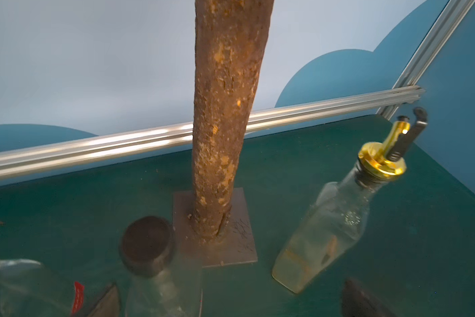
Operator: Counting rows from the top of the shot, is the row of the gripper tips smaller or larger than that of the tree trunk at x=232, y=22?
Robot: larger
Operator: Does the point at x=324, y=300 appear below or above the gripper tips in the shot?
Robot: below
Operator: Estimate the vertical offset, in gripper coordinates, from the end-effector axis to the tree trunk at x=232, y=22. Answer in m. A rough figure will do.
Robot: up 0.09 m
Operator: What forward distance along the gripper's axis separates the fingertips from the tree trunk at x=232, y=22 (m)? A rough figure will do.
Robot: 0.10 m
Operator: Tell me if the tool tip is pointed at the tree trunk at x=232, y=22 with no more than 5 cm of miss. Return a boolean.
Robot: false
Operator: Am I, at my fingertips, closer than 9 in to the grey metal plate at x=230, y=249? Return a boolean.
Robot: false
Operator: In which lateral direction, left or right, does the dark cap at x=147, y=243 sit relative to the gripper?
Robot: left
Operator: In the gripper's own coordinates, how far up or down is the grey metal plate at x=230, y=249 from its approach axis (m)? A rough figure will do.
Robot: down 0.22 m
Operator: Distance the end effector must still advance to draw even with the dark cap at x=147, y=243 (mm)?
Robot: 21 mm
